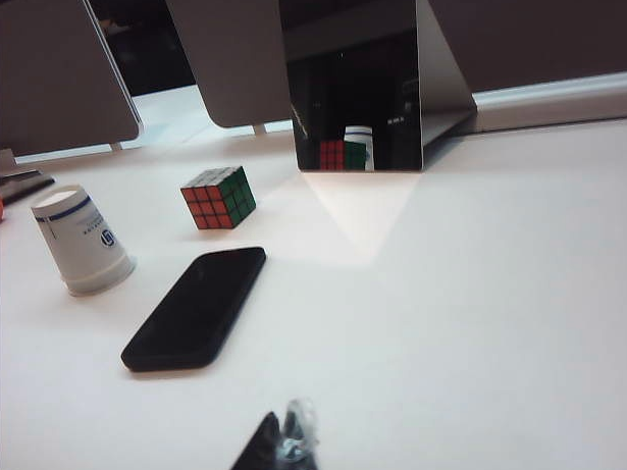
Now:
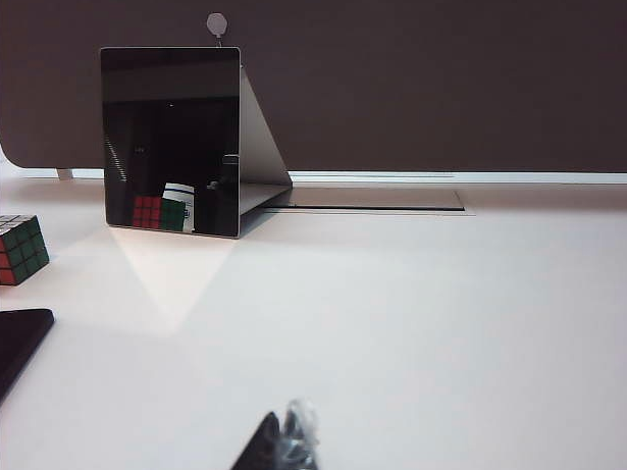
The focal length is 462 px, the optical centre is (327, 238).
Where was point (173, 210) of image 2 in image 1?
[355, 152]
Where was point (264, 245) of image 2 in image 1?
[451, 176]
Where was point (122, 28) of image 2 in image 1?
out of view
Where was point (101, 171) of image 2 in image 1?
[290, 122]
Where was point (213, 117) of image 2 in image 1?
[390, 45]
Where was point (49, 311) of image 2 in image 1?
[261, 249]
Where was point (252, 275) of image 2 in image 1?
[441, 208]
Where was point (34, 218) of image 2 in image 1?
[240, 169]
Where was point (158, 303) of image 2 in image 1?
[352, 239]
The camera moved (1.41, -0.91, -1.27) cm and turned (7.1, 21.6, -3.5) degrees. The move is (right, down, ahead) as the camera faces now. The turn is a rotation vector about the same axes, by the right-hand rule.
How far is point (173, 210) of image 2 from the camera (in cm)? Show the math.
In image 1: (355, 152)
Lens distortion: small
With the camera's turn undone = (355, 152) rotated by (-7.1, -21.6, 3.5) degrees = (180, 205)
Shift in x = 180 - 173 = 7 px, too small to triangulate
Estimated depth ~ 60.9 cm
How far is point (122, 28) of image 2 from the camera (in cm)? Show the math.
In image 1: out of view, so can't triangulate
Estimated depth ~ 71.3 cm
